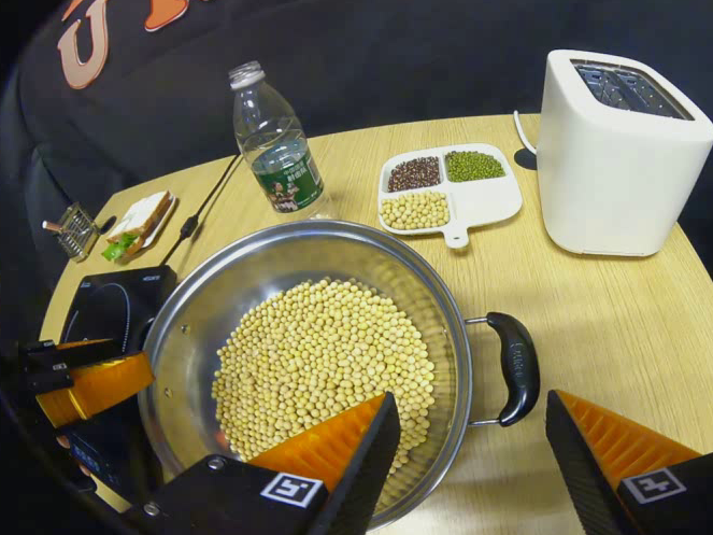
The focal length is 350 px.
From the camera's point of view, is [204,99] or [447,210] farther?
[204,99]

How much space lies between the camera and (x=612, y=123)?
16.1cm

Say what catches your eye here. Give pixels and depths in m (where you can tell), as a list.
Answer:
- water bottle (269, 143)
- black induction cooktop (111, 314)
- white toaster (621, 152): 0.172 m
- plate (158, 229)
- steel pot (208, 319): 0.297 m

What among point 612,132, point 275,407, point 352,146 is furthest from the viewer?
point 352,146

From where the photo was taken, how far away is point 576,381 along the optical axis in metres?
0.20

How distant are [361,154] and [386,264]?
1.014 ft

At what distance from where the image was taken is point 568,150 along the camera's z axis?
20.7cm

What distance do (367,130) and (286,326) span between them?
0.41 meters

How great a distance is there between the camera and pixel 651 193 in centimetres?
18.3

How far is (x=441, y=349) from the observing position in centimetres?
21.7

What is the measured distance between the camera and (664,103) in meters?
0.17

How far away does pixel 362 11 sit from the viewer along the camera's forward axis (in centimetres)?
39.2

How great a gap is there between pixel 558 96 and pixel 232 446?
42.2 centimetres

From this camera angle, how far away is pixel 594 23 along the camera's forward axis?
31.2 cm

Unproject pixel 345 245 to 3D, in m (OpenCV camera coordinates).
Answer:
(-0.009, -0.018, 0.267)

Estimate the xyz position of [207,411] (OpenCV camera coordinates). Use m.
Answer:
(-0.140, 0.136, 0.255)

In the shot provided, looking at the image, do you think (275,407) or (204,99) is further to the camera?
(204,99)

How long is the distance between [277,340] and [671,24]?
0.74 meters
